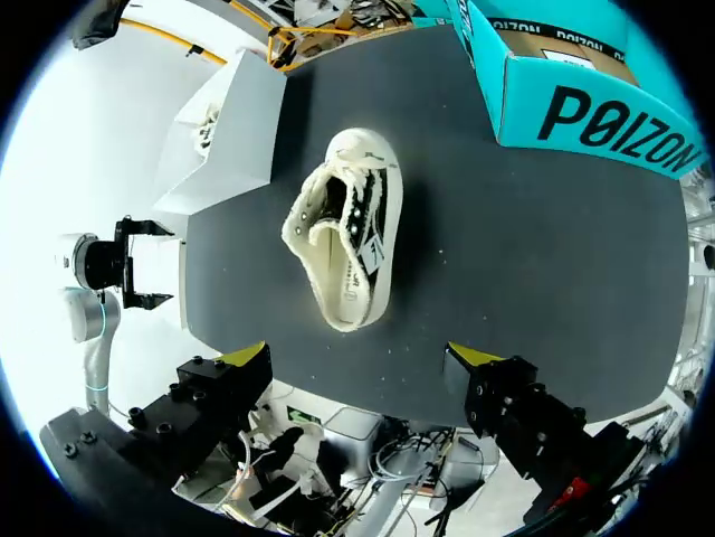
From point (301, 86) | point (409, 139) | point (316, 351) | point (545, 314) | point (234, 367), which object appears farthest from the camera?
point (301, 86)

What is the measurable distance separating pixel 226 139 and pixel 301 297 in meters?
0.291

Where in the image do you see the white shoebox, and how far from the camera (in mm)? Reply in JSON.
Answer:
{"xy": [222, 135], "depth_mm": 291}

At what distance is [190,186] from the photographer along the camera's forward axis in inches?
13.70

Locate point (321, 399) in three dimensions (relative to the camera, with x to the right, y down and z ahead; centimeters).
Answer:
(-22.8, 80.5, 124.5)

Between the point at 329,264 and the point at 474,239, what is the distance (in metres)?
0.178

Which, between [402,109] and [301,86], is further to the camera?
[301,86]

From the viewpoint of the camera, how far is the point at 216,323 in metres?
0.487

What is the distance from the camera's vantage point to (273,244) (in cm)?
39.1

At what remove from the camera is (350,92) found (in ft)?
1.073

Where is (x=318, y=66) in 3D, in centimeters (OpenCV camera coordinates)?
(-8.6, -42.5, 36.4)

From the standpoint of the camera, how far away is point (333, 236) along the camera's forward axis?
294 millimetres

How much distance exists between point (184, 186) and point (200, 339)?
1.401 feet

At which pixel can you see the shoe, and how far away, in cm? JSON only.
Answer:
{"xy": [345, 231], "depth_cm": 21.1}

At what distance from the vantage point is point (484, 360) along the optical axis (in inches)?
3.02

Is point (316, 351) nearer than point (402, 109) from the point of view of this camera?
No

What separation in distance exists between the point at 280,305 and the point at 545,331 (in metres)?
0.396

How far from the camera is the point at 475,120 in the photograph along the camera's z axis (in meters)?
0.241

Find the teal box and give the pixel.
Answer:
(580, 96)

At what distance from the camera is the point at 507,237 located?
23.3 cm
